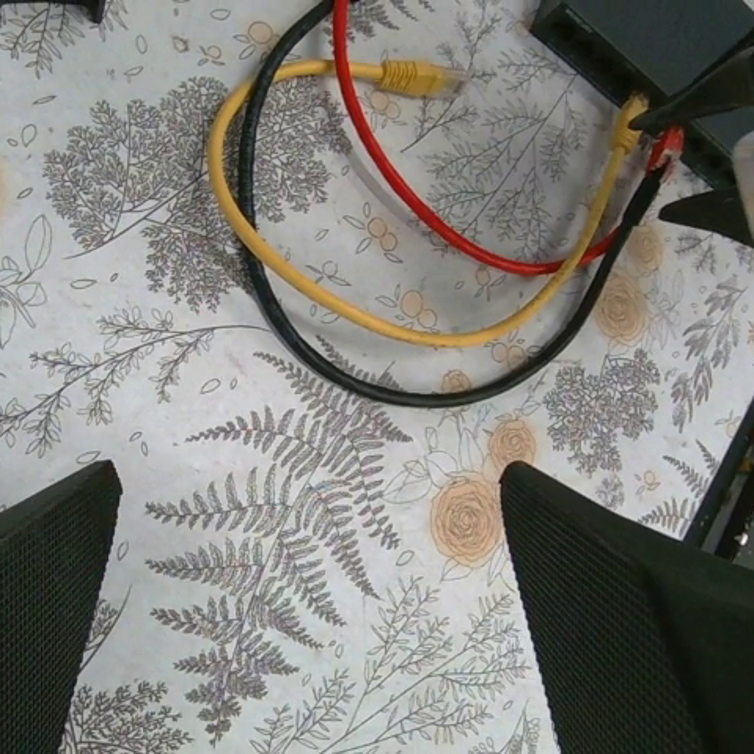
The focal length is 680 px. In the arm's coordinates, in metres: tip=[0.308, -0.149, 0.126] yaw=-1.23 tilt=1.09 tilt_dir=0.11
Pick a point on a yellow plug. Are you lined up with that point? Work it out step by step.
Yellow plug: at (423, 79)
Spot straight below the gripper: (193, 481)
Error right in the picture: about 0.094 m
Error up in the picture: about 0.182 m
Picture right, in the arm's axes = (cos(yaw), sin(yaw)) = (cos(-1.23), sin(-1.23)) = (0.334, -0.942)
Picture up, in the arm's axes = (-sin(yaw), cos(yaw)) = (0.942, 0.334)
Move = error right * picture right + error up * picture up = 0.094 * (0.334, -0.942) + 0.182 * (0.942, 0.334) = (0.203, -0.028) m
Target = tip + move = (0.308, -0.149) + (0.203, -0.028) = (0.511, -0.177) m
Length of the move = sqrt(0.203^2 + (-0.028)^2) = 0.205 m
Lined up (within 0.02 m)? 0.205 >= 0.02, so no
